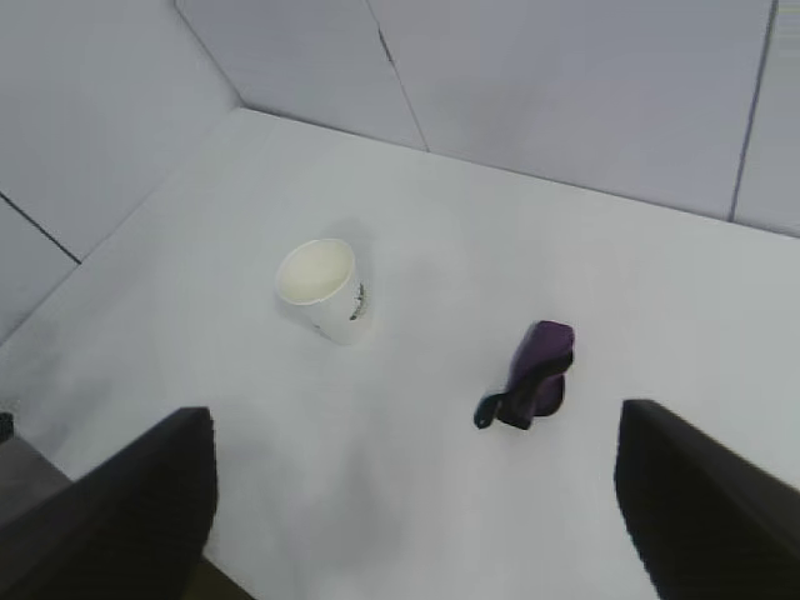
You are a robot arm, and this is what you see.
* **the paper cup physical width:** 7.3cm
* **the paper cup z distance from camera:** 66.5cm
* **the paper cup longest dimension:** 11.0cm
